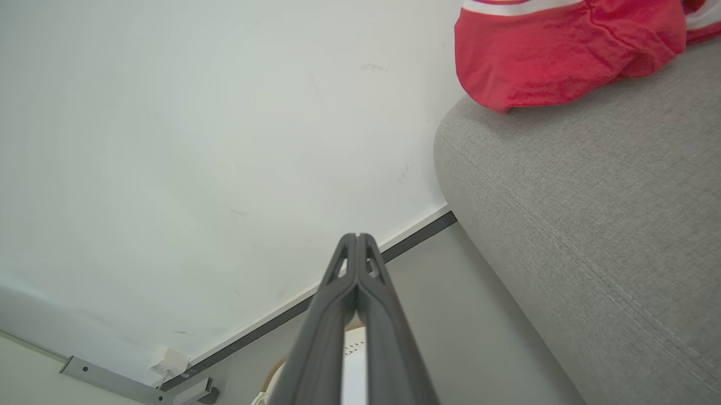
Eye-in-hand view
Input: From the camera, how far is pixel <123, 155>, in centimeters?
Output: 54 centimeters
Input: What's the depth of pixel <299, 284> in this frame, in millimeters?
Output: 807 millimeters
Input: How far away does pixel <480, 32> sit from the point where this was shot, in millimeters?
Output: 266 millimeters
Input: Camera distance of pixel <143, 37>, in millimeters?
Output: 441 millimeters
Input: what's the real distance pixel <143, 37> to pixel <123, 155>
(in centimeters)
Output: 24 centimeters
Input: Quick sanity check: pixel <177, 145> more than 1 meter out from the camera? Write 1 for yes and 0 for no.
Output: 0
